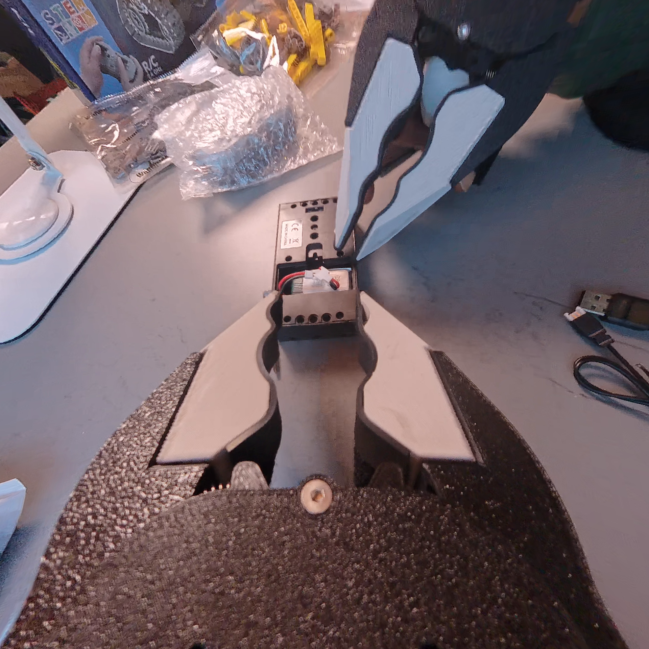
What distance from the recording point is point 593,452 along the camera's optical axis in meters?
0.136

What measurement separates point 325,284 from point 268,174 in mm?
145

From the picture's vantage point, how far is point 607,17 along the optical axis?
16.4 cm

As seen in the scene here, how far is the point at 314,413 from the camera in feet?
0.537

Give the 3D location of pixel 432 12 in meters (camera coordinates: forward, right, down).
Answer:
(0.125, 0.050, -0.144)

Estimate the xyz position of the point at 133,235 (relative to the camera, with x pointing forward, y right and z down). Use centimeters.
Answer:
(25.2, -17.7, -8.3)

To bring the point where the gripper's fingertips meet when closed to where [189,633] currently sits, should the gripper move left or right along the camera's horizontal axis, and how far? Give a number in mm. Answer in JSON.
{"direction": "left", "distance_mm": 19}

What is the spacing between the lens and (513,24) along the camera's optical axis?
0.120 meters

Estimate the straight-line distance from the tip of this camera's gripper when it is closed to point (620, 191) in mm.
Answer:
233

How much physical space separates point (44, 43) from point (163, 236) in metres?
0.279

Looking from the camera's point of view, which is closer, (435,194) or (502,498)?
(502,498)

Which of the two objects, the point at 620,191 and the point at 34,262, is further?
the point at 34,262

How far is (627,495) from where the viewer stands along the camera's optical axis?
0.418ft

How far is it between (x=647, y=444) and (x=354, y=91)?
0.232 metres

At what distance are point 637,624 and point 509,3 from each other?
0.265 metres

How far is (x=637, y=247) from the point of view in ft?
0.582

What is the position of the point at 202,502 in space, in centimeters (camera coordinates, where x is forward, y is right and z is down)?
(5.1, -2.3, 3.3)

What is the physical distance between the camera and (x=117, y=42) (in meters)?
0.329

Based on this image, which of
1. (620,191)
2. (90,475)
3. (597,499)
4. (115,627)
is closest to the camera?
(115,627)

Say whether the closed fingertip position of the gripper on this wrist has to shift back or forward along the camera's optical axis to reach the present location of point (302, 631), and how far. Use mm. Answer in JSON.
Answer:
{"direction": "back", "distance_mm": 115}

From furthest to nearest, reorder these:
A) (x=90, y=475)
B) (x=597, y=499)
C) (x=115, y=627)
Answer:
(x=597, y=499) → (x=90, y=475) → (x=115, y=627)

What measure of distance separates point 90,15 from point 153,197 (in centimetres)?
23.6

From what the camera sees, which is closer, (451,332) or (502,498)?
(502,498)

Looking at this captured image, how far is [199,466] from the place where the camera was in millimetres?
61

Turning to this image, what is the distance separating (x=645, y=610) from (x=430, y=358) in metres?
0.144

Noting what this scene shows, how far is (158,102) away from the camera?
0.317m

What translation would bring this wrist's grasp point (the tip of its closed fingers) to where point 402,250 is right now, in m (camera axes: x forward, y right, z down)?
(0.051, 0.058, -0.041)
